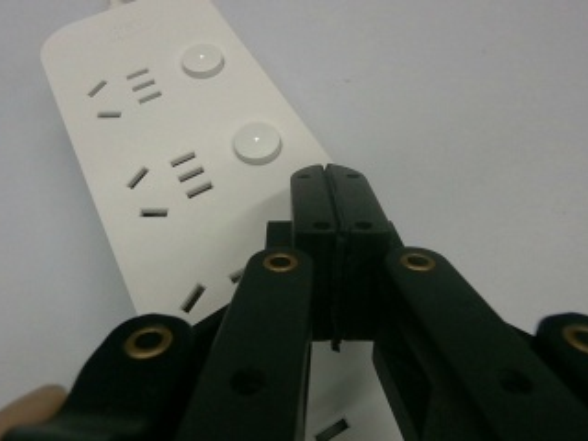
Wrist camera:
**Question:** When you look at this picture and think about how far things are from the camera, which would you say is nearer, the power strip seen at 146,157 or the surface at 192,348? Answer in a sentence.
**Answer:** When the power strip seen at 146,157 and the surface at 192,348 are compared by distance to the camera, the closer is the surface at 192,348.

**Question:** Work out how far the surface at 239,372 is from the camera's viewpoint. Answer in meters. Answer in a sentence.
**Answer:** Seen from the camera, the surface at 239,372 lies at a depth of 0.053 m.

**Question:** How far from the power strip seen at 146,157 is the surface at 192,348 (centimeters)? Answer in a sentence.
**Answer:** The surface at 192,348 and the power strip seen at 146,157 are 8.1 cm apart.

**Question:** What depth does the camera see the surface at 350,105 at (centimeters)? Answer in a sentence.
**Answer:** Measured from the camera, the surface at 350,105 is 17.4 cm away.

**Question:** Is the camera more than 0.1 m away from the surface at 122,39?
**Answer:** yes

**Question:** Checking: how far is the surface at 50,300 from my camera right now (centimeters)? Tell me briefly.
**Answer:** The surface at 50,300 sits 13.6 cm from the camera.

